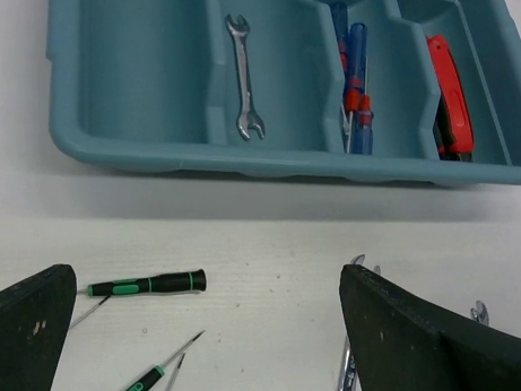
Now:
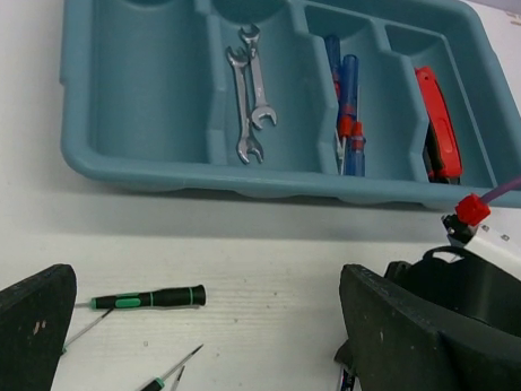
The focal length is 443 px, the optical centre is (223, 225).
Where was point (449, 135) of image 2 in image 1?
[461, 107]
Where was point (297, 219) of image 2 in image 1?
[301, 199]
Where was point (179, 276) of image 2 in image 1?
[178, 260]
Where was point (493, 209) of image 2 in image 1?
[506, 187]
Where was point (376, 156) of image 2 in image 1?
[384, 131]
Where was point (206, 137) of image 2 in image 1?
[204, 114]
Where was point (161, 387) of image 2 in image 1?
[160, 375]
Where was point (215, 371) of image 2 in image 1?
[216, 357]
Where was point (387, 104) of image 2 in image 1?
[396, 76]
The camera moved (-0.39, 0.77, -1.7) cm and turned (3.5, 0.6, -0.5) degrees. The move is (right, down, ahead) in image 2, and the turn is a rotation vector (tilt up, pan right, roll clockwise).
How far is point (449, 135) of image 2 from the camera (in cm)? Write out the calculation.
In image 1: (461, 107)
Lens distortion: small
Without the rotation = (461, 107) rotated by (-3.5, -0.6, 0.5) degrees = (453, 138)
Shift in x = 453 - 449 = 4 px, too small to triangulate
Depth by eye ≈ 53.4 cm
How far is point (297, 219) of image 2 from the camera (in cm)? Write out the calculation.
In image 1: (301, 199)
Lens distortion: small
Without the rotation = (301, 199) rotated by (-3.5, -0.6, 0.5) degrees = (296, 227)
Shift in y = 227 - 219 = 8 px, too small to triangulate
Depth by eye ≈ 47.4 cm
